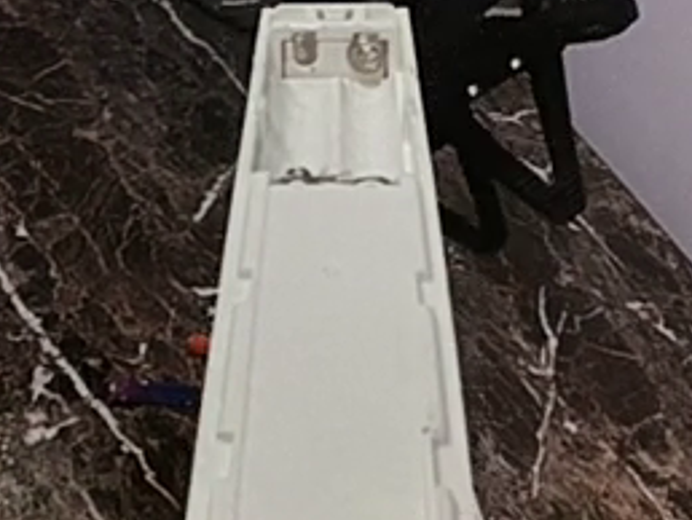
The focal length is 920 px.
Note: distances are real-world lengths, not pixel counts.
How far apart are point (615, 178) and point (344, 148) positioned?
64.4 centimetres

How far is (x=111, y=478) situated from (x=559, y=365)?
0.921 feet

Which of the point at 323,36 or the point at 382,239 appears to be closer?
the point at 382,239

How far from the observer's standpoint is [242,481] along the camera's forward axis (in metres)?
0.090

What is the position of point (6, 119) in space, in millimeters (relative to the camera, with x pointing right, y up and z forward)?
(-203, 82, 520)

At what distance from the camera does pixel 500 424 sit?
494mm

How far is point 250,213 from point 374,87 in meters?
0.043

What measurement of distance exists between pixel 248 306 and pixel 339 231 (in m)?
0.018

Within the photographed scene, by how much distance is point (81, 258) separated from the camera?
46.7 cm

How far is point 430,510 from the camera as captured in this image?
3.47 inches

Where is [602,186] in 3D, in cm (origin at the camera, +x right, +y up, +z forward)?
(20.6, 5.7, 72.0)

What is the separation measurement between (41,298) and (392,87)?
329 mm

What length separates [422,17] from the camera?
34.5 cm

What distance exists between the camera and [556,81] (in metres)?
0.343

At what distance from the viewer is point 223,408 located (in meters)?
0.097

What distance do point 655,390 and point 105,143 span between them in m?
0.375

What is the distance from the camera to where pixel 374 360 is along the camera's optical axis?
0.336 feet

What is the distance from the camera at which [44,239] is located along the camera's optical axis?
46.6 centimetres

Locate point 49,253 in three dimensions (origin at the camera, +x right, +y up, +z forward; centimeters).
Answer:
(-15.3, 0.2, 46.0)
